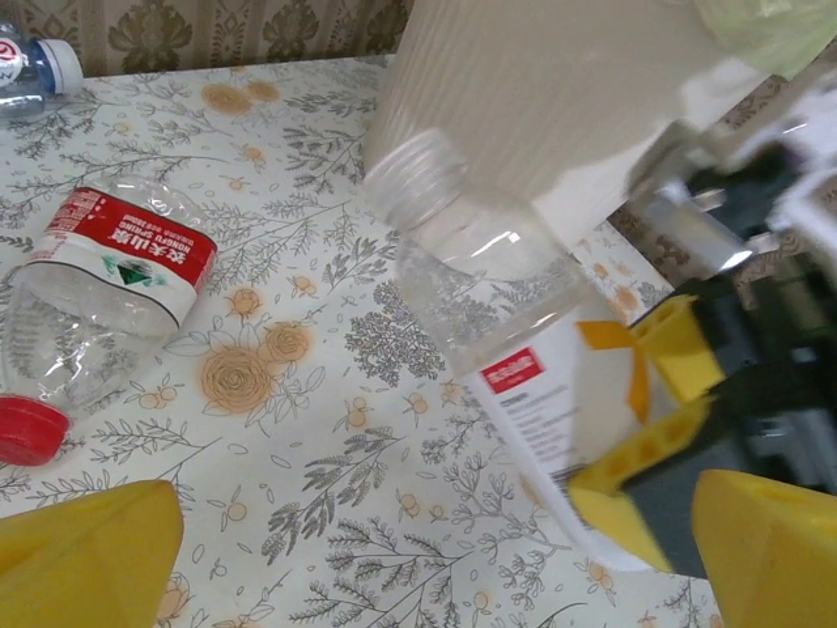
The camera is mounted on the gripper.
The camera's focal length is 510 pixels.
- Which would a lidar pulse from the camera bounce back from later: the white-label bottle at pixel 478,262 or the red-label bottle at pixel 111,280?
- The red-label bottle.
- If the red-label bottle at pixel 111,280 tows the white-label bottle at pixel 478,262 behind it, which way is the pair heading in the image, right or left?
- Left.
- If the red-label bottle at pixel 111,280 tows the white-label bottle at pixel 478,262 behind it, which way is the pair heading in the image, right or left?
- Left.
